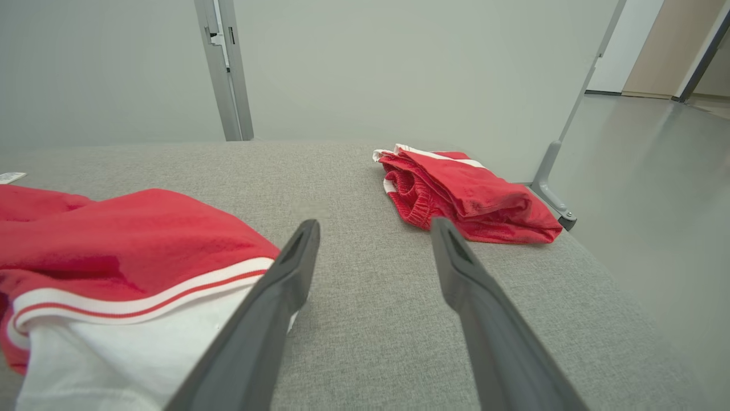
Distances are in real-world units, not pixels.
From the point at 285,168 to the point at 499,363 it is 329 mm.
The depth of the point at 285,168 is 353 mm.
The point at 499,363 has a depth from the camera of 62 mm.
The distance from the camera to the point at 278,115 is 704 mm.
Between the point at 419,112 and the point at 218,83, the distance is 505 mm.
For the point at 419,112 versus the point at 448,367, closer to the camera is the point at 448,367.
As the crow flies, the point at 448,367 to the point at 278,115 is 675 mm.
